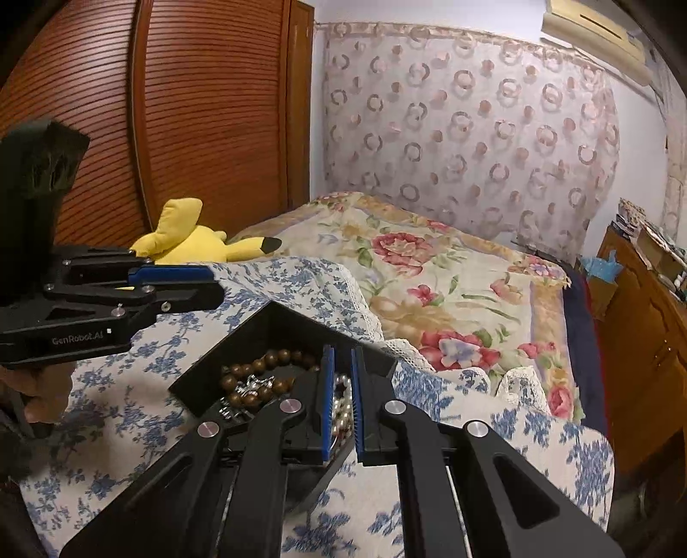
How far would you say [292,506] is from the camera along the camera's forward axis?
144 millimetres

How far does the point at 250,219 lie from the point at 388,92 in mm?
1410

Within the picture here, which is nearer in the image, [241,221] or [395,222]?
[241,221]

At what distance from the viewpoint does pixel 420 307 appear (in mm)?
743

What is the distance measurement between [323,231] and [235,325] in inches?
32.81

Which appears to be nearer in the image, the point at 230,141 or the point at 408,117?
the point at 230,141

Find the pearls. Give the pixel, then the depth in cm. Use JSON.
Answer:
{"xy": [342, 407], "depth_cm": 19.2}

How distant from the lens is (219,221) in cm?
99.0

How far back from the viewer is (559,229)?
4.526 ft

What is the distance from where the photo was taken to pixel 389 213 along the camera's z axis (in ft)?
4.21

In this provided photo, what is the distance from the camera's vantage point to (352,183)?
2.10m

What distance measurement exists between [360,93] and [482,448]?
2.21m

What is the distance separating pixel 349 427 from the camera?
17.9cm

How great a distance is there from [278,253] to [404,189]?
1.40m

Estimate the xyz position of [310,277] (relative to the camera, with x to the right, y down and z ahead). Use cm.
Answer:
(-8.4, -3.3, 70.5)

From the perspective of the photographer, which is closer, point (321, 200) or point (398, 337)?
point (398, 337)

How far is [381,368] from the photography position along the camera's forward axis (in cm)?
19.6

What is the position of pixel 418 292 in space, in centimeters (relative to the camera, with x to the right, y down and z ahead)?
(23.9, 1.0, 80.7)
